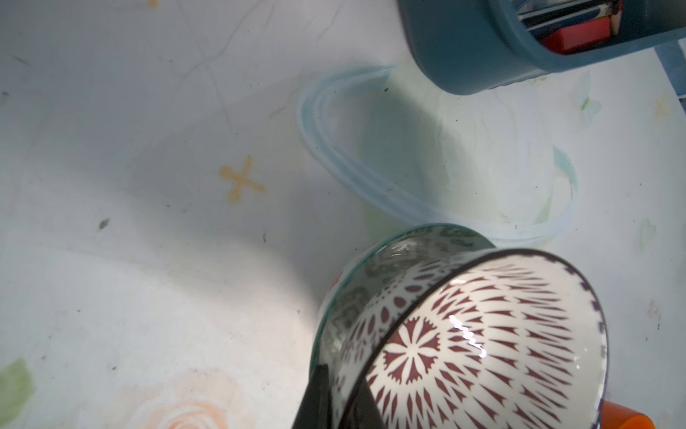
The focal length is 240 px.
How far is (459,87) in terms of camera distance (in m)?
0.17

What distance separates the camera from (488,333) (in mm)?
125

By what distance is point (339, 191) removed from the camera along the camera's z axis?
156mm

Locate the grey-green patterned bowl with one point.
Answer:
[350, 301]

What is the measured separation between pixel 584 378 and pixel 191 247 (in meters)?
0.19

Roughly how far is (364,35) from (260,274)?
15.0cm

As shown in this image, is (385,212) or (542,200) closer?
(385,212)

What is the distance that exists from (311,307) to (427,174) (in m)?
0.12

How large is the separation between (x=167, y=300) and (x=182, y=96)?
0.319ft

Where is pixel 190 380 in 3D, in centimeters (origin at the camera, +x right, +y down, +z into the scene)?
(-8.3, 8.5, 12.7)

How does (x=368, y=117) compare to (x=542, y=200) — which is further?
(x=542, y=200)

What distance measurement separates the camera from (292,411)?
5.84 inches

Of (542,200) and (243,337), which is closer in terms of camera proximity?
(243,337)

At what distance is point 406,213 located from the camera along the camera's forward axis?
0.17 meters

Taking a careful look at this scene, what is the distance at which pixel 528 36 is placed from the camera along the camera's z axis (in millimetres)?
122

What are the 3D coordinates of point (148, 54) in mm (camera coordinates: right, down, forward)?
(-92, -71, 118)

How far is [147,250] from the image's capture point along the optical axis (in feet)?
0.39

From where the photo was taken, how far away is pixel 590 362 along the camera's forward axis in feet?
0.34
